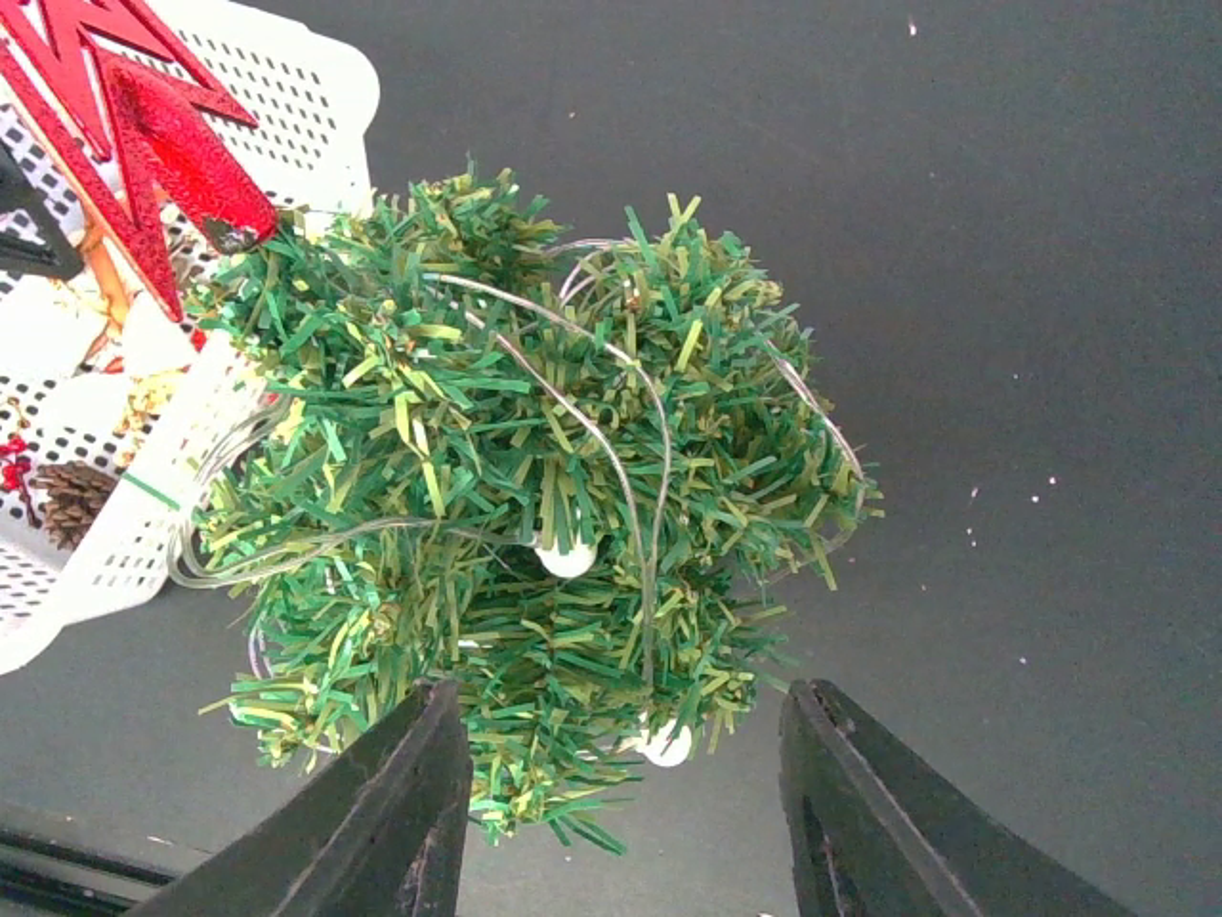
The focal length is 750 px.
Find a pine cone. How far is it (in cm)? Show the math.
Pixel: (67, 503)
Edge pixels: (45, 529), (85, 464)
Apparent size = √((85 − 45)² + (529 − 464)²) = 76 px
Physical size ≈ 4.0 cm
Distance from the camera = focal length × physical size / apparent size = 750 × 4.0 / 76 = 39.5 cm
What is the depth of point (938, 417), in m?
0.404
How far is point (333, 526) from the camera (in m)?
0.144
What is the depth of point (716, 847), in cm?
35.5
